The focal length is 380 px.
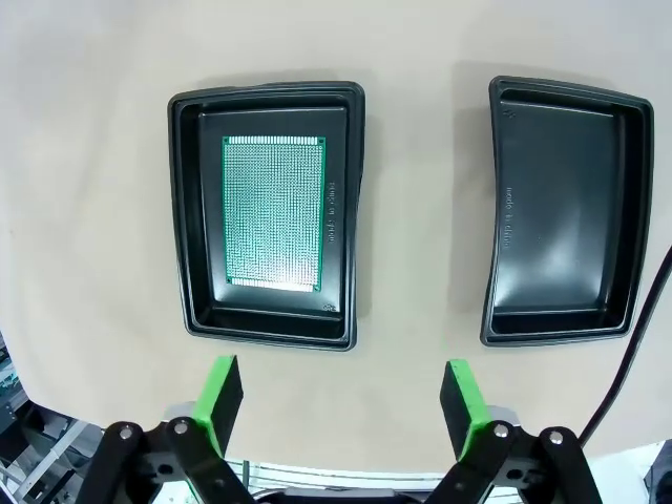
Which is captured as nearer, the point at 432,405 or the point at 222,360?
the point at 222,360

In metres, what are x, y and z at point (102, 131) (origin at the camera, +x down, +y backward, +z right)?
(-0.118, -0.279, -0.210)

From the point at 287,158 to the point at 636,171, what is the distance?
271 millimetres

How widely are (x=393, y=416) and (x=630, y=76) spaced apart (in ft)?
1.20

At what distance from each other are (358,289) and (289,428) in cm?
16.8

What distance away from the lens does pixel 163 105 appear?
0.872 ft

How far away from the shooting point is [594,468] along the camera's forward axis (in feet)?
1.49

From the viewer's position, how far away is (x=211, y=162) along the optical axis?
275mm

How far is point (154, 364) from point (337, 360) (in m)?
0.19

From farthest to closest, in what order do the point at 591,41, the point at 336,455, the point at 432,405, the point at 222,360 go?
the point at 336,455, the point at 432,405, the point at 591,41, the point at 222,360

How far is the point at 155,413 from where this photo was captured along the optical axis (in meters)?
0.37

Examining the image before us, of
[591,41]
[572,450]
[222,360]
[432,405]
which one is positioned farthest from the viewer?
[432,405]

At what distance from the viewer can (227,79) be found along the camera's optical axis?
25.5 cm

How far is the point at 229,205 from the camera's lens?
11.19 inches

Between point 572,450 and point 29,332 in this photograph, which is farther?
point 29,332

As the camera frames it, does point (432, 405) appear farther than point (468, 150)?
Yes

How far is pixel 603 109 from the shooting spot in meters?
0.22

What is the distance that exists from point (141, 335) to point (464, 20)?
398 millimetres

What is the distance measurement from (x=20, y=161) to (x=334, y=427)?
0.44 metres

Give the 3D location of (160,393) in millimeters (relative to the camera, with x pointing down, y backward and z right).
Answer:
(141, -359, -190)

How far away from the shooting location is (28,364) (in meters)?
0.40

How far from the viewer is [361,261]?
11.23 inches

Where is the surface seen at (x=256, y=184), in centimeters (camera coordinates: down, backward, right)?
(-5.9, -27.6, -6.0)
